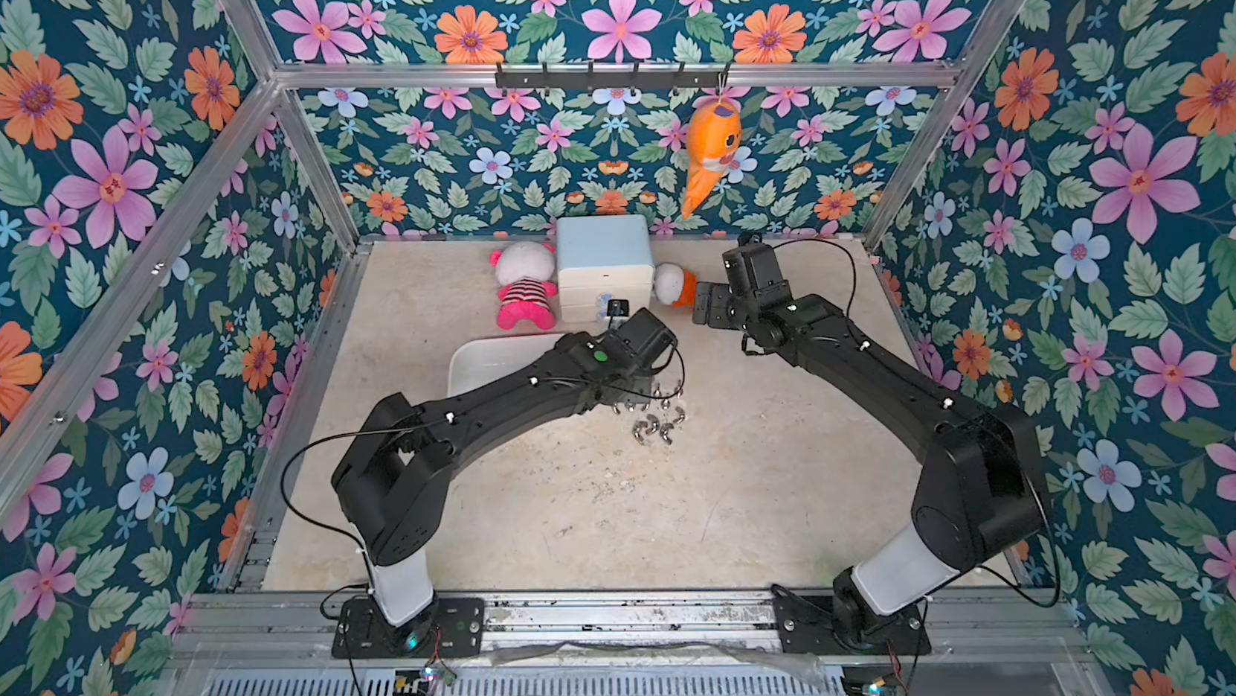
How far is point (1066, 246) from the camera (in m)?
0.77
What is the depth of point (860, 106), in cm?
101.7
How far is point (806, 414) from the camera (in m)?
0.96
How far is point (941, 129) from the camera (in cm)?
102.2
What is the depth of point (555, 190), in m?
1.17
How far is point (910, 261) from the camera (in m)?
1.13
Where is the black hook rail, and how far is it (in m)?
(680, 80), 0.934 m
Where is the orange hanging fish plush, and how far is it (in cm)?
(715, 122), 93.5 cm
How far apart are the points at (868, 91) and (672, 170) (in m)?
0.38
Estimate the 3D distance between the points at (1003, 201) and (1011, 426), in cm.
59.0
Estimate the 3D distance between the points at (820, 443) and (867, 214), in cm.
57.1
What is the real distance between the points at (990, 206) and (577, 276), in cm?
70.6
